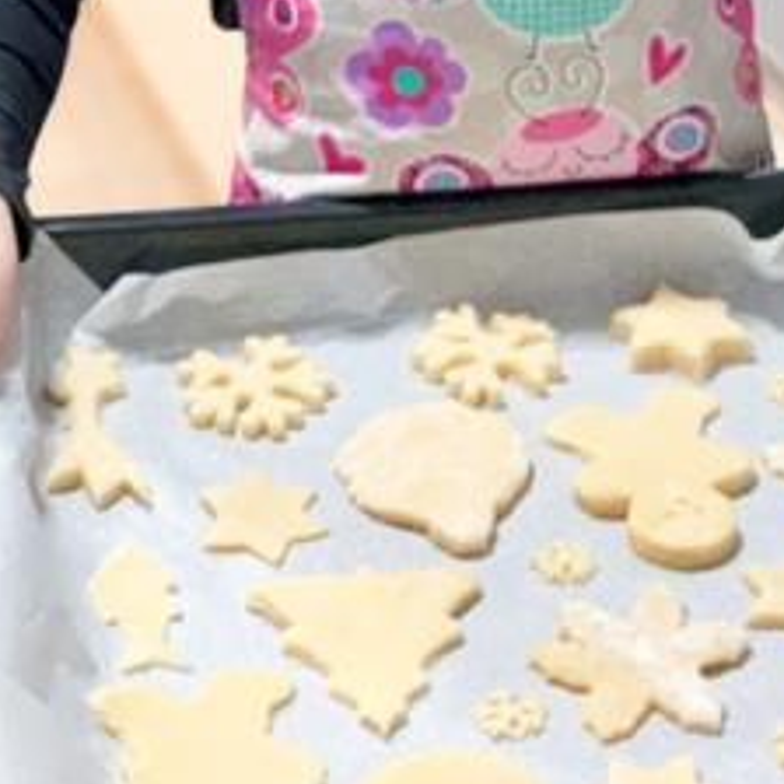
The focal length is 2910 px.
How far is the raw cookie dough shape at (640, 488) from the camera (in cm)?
101.4
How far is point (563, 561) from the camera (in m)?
0.975
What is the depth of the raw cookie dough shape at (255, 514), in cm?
98.3
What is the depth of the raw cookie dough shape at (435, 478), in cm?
100.1
